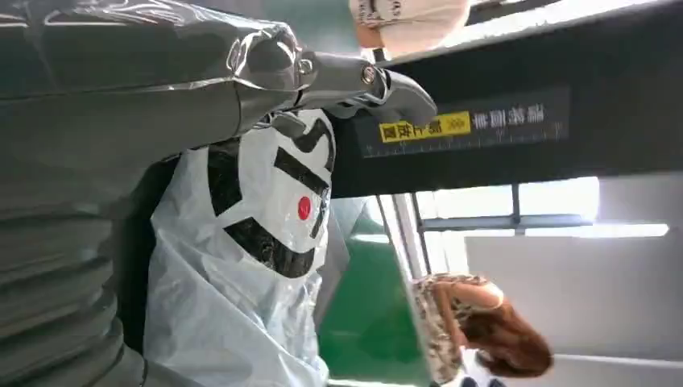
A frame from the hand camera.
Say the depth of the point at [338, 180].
about 41 cm

